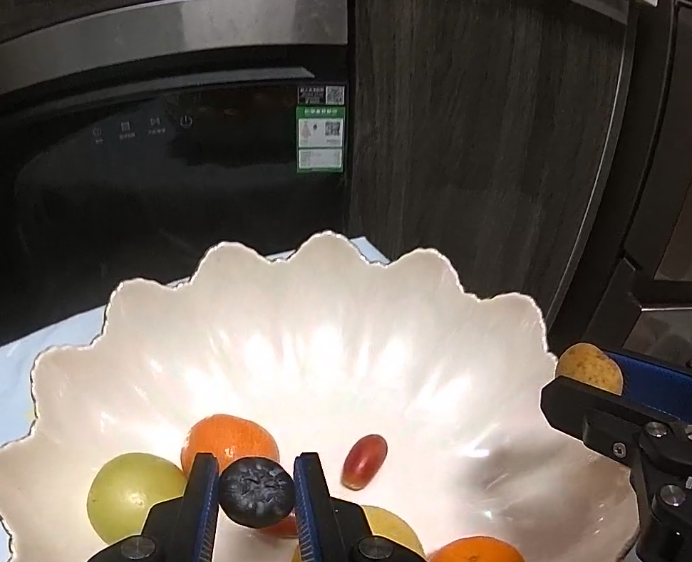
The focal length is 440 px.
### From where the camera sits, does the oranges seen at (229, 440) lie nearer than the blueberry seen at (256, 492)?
no

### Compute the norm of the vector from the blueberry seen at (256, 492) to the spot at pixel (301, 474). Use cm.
roughly 1.3 cm

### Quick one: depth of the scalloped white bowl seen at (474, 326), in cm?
roughly 24.3 cm

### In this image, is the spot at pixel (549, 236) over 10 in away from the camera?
yes

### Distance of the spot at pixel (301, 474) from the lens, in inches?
roughly 4.0 in

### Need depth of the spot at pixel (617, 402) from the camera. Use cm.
roughly 11.2 cm

